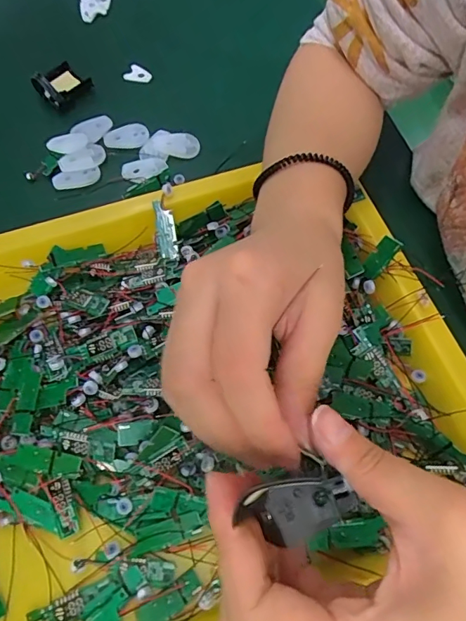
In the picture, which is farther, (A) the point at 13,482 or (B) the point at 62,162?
(B) the point at 62,162

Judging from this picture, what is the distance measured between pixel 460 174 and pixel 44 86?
1.067ft

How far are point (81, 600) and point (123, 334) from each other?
0.450 ft

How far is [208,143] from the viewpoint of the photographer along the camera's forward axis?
622 mm

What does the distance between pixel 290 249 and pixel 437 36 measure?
157 mm

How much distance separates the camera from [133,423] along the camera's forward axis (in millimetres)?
256

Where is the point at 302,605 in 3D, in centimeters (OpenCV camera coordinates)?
(2.0, 8.3, 13.2)

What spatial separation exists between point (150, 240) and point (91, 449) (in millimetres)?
137

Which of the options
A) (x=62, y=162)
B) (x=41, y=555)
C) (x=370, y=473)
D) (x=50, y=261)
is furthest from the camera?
(x=62, y=162)

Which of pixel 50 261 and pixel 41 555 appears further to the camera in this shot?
pixel 50 261

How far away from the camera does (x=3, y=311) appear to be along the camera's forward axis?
0.296 metres

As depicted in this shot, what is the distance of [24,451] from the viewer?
248 millimetres

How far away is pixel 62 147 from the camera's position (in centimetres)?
35.1

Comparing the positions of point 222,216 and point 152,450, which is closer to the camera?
point 152,450

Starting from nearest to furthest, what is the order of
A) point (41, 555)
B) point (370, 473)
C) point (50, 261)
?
point (370, 473) < point (41, 555) < point (50, 261)

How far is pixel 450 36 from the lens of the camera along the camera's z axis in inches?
9.18

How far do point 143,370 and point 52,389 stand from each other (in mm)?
53

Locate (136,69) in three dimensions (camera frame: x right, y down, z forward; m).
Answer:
(-0.086, -0.212, 0.396)

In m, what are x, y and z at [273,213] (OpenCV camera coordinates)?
(0.020, -0.048, 0.225)

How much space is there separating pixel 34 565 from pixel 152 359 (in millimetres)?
122

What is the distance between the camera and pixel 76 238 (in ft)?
0.977

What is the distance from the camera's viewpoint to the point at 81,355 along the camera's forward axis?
269mm

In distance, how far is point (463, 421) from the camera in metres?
0.249
